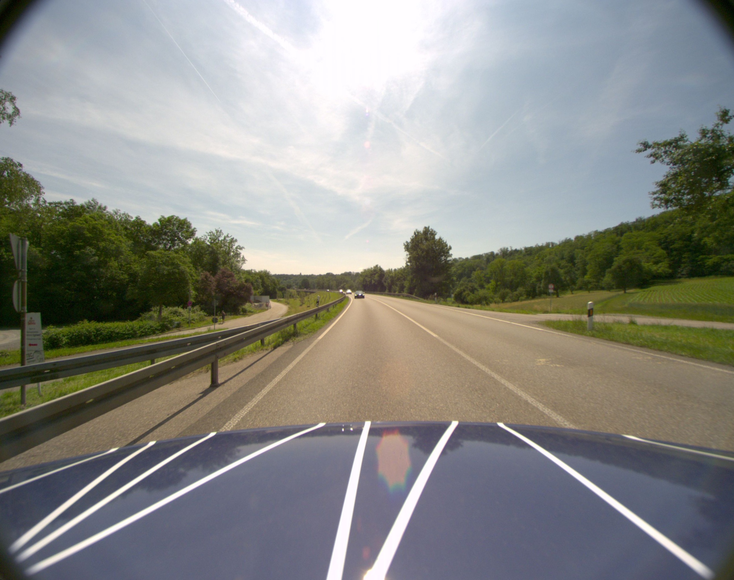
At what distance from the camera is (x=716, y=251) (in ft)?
33.4

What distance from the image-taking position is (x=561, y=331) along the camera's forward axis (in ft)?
29.0

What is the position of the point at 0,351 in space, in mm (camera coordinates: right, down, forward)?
(-26445, 4205, 18514)

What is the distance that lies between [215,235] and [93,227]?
3257 cm

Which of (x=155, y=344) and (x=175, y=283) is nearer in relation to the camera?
(x=155, y=344)

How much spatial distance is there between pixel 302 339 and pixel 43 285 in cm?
4232

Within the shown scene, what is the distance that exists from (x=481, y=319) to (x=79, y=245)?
46.8 metres

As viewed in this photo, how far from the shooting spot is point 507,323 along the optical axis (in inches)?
452

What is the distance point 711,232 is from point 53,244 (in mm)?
55787

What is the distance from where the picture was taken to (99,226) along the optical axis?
34093 mm

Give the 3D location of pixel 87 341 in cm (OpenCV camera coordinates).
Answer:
(-2142, 371, 1966)

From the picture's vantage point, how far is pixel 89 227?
34236mm

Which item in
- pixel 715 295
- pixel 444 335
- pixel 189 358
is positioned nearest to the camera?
pixel 189 358

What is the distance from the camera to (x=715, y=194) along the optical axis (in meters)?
9.78

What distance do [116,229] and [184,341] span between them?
37123 millimetres

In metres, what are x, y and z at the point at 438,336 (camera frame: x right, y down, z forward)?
(2.36, 1.48, 8.73)

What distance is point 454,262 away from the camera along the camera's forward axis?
120 feet

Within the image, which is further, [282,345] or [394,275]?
[394,275]

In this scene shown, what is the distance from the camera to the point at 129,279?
35.5m

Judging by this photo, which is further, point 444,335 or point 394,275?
point 394,275

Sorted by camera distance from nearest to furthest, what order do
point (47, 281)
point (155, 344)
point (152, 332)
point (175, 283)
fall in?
point (155, 344) < point (152, 332) < point (175, 283) < point (47, 281)

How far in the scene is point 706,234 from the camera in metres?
9.98

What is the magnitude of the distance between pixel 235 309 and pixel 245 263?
27.6m
